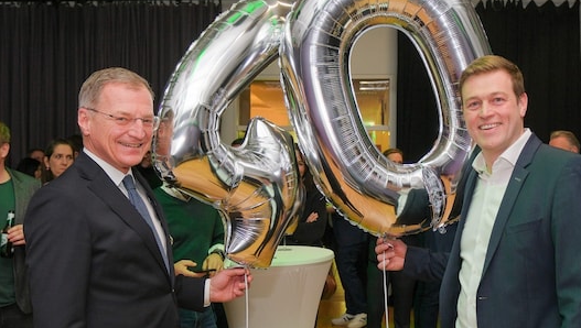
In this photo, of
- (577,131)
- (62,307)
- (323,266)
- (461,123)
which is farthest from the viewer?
(577,131)

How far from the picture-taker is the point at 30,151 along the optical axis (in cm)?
667

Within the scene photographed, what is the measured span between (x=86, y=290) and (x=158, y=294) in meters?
0.19

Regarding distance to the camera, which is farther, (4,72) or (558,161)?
(4,72)

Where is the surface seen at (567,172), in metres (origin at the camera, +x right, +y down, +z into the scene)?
(0.59, 0.02, 1.38)

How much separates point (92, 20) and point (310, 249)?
4.93 metres

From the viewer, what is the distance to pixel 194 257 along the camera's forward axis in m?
2.88

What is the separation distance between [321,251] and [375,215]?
6.62 feet

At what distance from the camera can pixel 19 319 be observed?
8.91 feet

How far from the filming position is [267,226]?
5.43 feet

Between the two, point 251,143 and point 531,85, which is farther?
point 531,85

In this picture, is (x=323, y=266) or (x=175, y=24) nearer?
(x=323, y=266)

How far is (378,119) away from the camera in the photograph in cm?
760

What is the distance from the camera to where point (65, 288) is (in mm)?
1366

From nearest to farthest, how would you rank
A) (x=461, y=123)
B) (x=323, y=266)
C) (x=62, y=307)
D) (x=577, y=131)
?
(x=62, y=307), (x=461, y=123), (x=323, y=266), (x=577, y=131)

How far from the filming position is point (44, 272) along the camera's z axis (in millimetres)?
1385

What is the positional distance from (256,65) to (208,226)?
1408mm

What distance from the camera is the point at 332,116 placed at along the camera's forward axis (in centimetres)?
155

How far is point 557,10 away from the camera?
715cm

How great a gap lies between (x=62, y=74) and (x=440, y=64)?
6609 mm

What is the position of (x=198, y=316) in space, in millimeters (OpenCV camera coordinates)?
(-395, 660, 2833)

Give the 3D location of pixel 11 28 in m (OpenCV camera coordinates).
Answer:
(-3.19, -1.56, 7.51)

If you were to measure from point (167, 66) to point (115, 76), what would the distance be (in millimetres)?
6008
